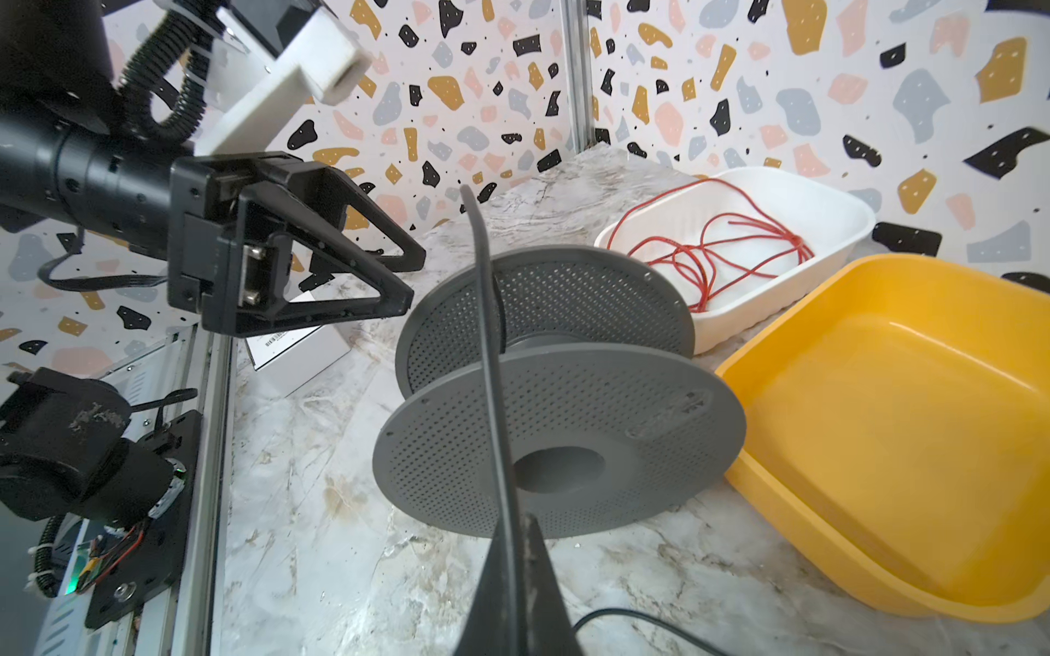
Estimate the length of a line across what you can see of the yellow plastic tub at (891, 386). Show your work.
Physical span ≈ 24.7 cm
Opposite edges: (884, 255), (884, 610)
Span in pixels = 610 − 255 = 355 px
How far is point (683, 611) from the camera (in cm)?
23.5
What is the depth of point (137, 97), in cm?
16.5
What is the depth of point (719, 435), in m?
0.179
